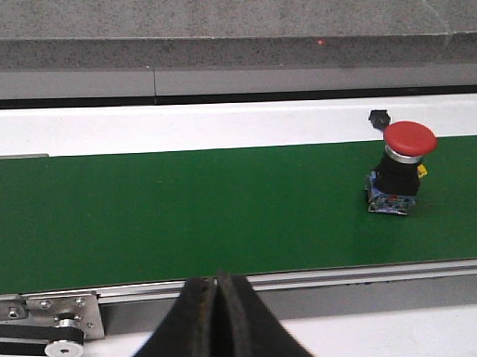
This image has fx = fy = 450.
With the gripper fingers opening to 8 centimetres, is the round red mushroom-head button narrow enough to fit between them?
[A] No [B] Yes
[B]
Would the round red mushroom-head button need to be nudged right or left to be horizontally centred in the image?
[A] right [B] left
[B]
